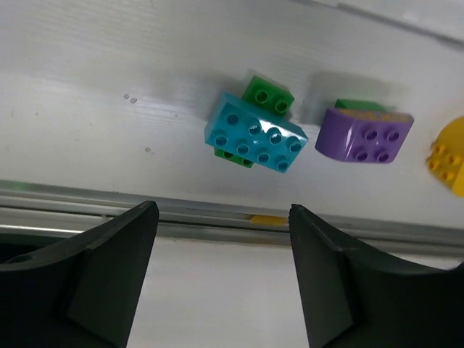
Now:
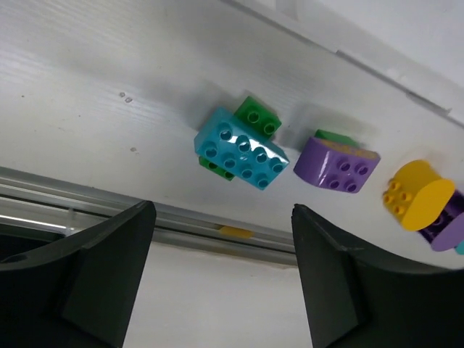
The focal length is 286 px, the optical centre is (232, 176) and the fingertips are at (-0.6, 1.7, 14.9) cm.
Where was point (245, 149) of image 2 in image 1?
[256, 132]
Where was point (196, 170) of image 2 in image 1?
[214, 162]
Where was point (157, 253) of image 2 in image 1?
[190, 249]
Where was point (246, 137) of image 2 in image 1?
[255, 119]
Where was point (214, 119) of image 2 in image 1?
[221, 106]
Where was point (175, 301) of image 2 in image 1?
[216, 295]
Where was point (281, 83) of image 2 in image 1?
[287, 54]
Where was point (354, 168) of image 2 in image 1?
[383, 135]
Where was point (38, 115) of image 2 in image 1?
[54, 130]
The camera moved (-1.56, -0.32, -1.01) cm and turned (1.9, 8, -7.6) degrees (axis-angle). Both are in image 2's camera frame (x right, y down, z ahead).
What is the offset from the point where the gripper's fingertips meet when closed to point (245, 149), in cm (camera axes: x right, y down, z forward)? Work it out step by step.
Same point in image 1: (256, 132)
Lens distortion: small
Without the rotation = (256, 132) rotated by (-1.9, -8, 7.6) degrees = (221, 143)
Shift in x = 221 - 245 = -24 px
Pixels from centre = 221 - 232 = -11 px
Depth = (focal length * move right - pixels from centre * move ahead) / shift = (286 * (-1.56) - (-11) * (-1.01)) / (-24) = (-446.16 - 11.11) / (-24) = -457.27 / (-24) = 19.1 cm
Right of the camera = (x - centre x) * depth / focal length = (245 - 232) * 19.1 / 286 = 0.9 cm
Down from the camera = (y - centre y) * depth / focal length = (149 - 176) * 19.1 / 286 = -1.8 cm
From the fingertips = (right, down, depth) - fingertips = (0.9, -1.8, 19.1) - (-0.6, 1.7, 14.9) = (1.5, -3.5, 4.2) cm
Would the fingertips close on that exact spot? no
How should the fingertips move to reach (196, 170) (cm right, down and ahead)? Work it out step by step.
Same point in image 1: (214, 162)
Lens distortion: small
Without the rotation = (214, 162) rotated by (-1.9, -8, 7.6) degrees = (175, 166)
Shift in x = 175 - 196 = -21 px
Pixels from centre = 175 - 232 = -57 px
Depth = (focal length * move right - pixels from centre * move ahead) / shift = (286 * (-1.56) - (-57) * (-1.01)) / (-21) = (-446.16 - 57.57) / (-21) = -503.73 / (-21) = 24.0 cm
Right of the camera = (x - centre x) * depth / focal length = (196 - 232) * 24.0 / 286 = -3.0 cm
Down from the camera = (y - centre y) * depth / focal length = (170 - 176) * 24.0 / 286 = -0.5 cm
From the fingertips = (right, down, depth) - fingertips = (-3.0, -0.5, 24.0) - (-0.6, 1.7, 14.9) = (-2.4, -2.2, 9.1) cm
Would the fingertips close on that exact spot? no
